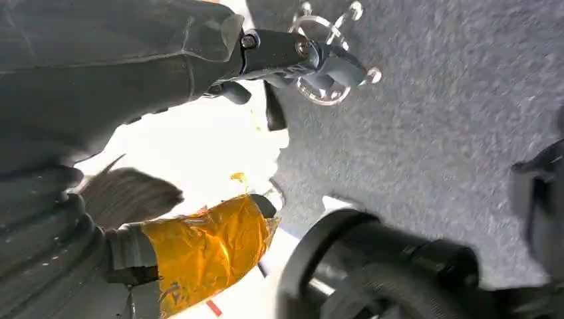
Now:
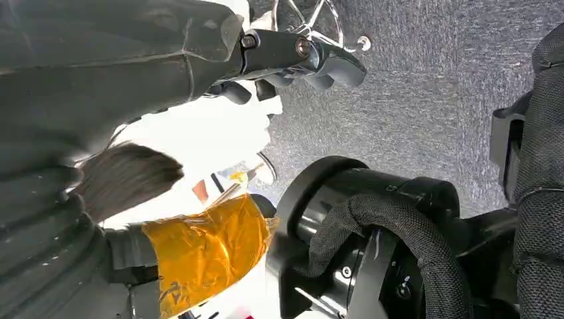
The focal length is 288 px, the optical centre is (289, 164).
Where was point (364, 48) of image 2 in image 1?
[374, 80]
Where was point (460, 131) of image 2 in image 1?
[474, 163]
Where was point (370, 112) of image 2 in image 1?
[380, 142]
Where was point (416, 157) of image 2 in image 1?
[429, 189]
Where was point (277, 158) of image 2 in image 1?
[286, 184]
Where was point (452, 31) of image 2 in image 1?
[463, 65]
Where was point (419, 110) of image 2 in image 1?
[431, 141]
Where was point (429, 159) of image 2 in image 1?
[442, 192]
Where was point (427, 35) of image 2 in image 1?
[437, 68]
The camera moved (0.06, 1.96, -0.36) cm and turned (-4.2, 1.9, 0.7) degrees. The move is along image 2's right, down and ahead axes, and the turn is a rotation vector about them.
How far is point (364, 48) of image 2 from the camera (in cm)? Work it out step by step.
Match in image 1: (374, 80)
Lens distortion: small
With the camera's turn undone = (374, 80) rotated by (4.2, -1.9, -0.7) degrees = (364, 56)
Disparity in y = 56 - 48 = 8 px, too small to triangulate
Depth by eye ~ 65.5 cm
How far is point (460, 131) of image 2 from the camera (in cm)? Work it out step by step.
Match in image 1: (474, 163)
Lens distortion: small
With the camera's turn undone = (474, 163) rotated by (4.2, -1.9, -0.7) degrees = (461, 140)
Disparity in y = 140 - 131 = 9 px, too small to triangulate
Depth by eye ~ 60.7 cm
